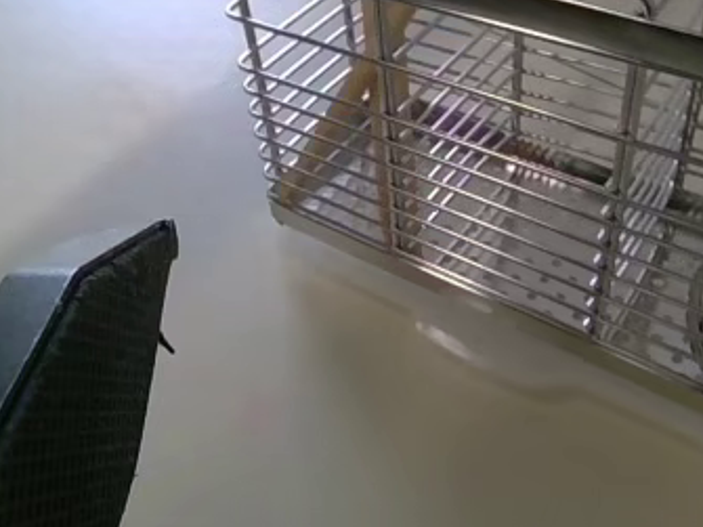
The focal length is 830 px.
Nearer to camera: point x=437, y=357, or point x=120, y=177?
Options: point x=120, y=177 | point x=437, y=357
point x=437, y=357
How far into the scene is point x=628, y=391, counting from the camera?
Options: 0.277 meters | 0.585 meters | 1.232 meters | 2.596 meters
0.277 meters
What's the depth to point x=3, y=160?
Options: 0.101 meters | 0.400 meters | 0.201 meters
0.400 meters
At what distance from the camera does point x=150, y=196 appear?
Options: 0.372 meters | 0.187 meters
0.372 meters
How much distance separates the camera from point x=87, y=127?
Options: 0.094 meters | 0.197 meters | 0.414 meters | 0.871 meters
0.414 meters
